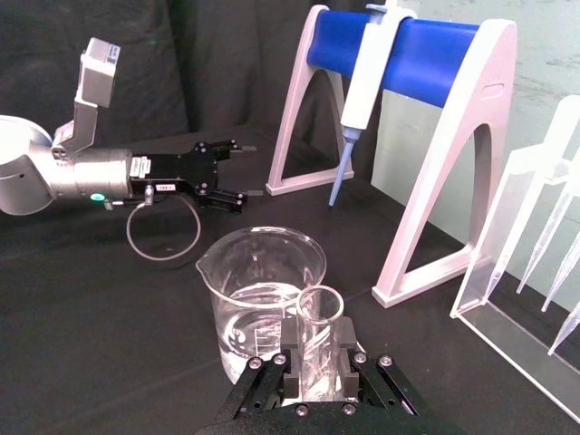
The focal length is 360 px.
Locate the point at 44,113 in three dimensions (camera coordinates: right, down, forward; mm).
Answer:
(-475, -203, 686)

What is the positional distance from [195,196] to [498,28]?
0.321 meters

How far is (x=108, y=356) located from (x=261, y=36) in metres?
0.699

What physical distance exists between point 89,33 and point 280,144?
422 millimetres

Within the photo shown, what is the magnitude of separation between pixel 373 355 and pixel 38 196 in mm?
389

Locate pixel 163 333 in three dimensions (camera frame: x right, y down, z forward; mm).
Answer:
(-127, 116, 358)

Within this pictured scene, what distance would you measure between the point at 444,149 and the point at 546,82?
0.445 meters

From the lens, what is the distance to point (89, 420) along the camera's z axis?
0.286m

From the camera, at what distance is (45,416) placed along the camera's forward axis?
0.289 meters

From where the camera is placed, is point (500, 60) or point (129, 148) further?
point (129, 148)

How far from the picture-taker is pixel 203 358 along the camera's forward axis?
1.095ft

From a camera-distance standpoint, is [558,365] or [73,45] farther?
[73,45]

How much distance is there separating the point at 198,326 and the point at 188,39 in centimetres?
61.7

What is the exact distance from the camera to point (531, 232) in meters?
0.680

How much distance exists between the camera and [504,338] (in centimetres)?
34.9

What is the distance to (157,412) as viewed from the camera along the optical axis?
29.2 centimetres

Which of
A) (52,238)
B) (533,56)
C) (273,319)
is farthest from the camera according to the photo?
(533,56)

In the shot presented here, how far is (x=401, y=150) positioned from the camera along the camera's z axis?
3.025ft

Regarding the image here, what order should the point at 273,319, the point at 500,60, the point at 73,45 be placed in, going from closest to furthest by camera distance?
the point at 273,319, the point at 500,60, the point at 73,45

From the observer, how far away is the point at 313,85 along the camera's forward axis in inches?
34.11

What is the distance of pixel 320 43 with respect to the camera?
1.560 feet

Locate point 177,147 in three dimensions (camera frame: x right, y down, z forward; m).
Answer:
(-0.239, -0.151, 0.757)
